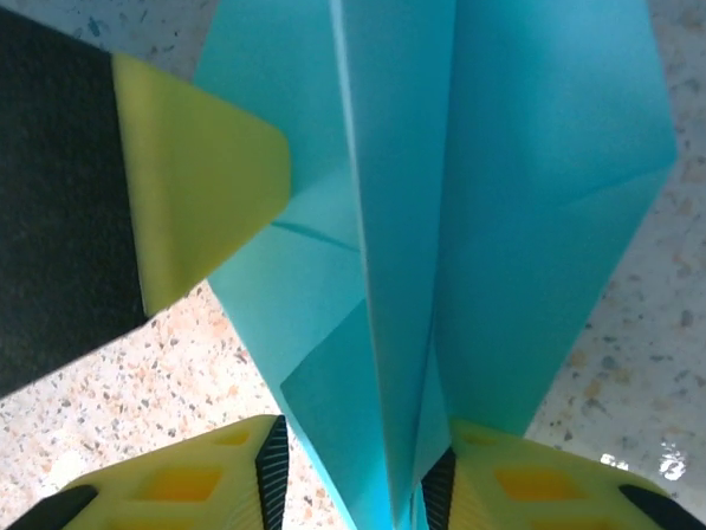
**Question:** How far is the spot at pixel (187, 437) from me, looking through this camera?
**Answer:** 0.139 m

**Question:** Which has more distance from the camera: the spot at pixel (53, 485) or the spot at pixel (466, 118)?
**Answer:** The spot at pixel (53, 485)

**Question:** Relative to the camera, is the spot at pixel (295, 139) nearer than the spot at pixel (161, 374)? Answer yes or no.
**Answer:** Yes

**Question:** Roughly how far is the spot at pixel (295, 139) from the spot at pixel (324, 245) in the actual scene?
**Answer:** 0.024 m

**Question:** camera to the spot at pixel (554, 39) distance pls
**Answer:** 0.082 m

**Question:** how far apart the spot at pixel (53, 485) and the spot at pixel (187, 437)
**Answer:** 0.074 m

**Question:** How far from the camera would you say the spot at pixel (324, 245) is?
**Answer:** 0.102 m

